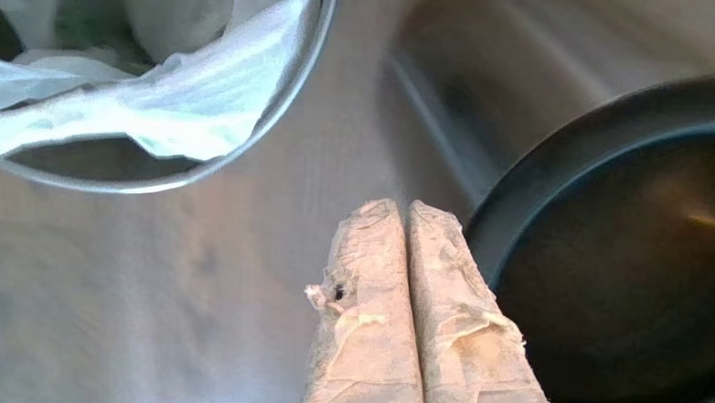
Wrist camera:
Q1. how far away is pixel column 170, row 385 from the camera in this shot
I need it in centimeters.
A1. 71.0

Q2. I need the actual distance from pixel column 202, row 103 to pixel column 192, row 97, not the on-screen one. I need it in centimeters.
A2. 0.4

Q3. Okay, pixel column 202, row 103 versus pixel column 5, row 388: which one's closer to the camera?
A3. pixel column 202, row 103

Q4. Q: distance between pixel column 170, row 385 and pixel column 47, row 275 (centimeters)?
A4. 19.7

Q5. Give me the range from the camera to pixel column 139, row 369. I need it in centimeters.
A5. 69.5

